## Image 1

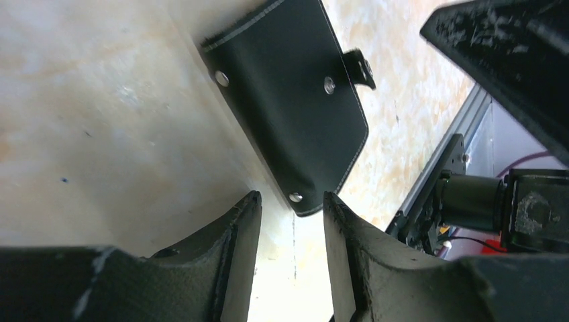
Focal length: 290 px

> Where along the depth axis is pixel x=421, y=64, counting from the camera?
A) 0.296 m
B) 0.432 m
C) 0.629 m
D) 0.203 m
A
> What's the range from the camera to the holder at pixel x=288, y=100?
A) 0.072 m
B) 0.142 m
B
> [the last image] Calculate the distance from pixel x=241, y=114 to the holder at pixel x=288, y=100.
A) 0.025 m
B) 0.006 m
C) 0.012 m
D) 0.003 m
A
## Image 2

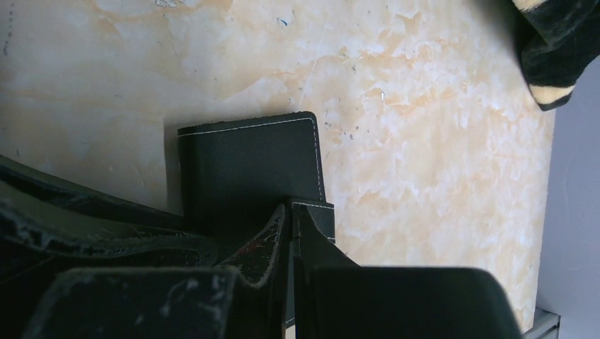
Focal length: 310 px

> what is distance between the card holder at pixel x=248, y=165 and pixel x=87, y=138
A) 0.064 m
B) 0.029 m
A
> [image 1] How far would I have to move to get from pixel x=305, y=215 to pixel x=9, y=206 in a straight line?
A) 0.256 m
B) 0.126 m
B
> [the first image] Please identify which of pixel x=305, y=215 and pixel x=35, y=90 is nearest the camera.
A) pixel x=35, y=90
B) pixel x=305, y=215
A
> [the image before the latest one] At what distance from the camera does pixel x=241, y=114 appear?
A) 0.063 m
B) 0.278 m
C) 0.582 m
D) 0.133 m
D
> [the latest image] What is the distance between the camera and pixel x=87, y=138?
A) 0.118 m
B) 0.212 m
A
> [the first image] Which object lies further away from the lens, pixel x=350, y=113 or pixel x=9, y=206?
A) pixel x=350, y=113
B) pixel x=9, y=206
A
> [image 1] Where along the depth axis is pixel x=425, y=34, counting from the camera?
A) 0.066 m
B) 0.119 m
B
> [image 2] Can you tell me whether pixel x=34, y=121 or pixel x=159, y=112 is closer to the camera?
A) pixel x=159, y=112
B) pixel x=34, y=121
B
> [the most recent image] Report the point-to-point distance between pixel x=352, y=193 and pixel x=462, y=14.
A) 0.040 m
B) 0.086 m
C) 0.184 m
C
